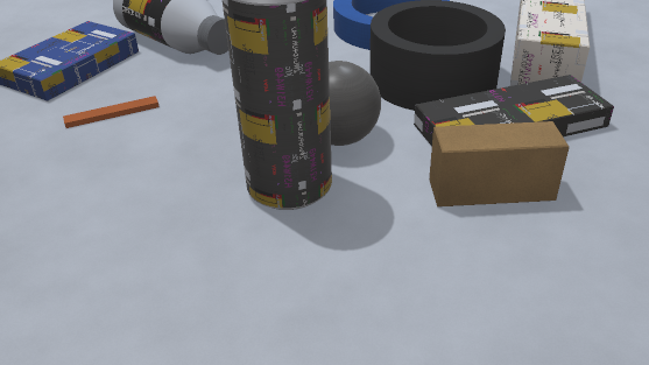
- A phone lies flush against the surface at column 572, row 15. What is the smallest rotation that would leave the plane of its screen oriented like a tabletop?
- 0°.
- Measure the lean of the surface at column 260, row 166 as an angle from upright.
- 0°.
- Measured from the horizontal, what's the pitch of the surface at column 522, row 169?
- 90°.
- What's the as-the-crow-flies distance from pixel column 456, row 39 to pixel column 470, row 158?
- 0.191 m.
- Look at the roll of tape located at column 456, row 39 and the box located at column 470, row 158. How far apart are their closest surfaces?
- 0.080 m.
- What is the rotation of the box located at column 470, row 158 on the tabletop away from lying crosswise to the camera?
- 2°.
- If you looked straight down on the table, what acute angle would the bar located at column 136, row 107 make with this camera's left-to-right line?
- 24°.
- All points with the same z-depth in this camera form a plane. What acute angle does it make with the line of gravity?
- 38°.
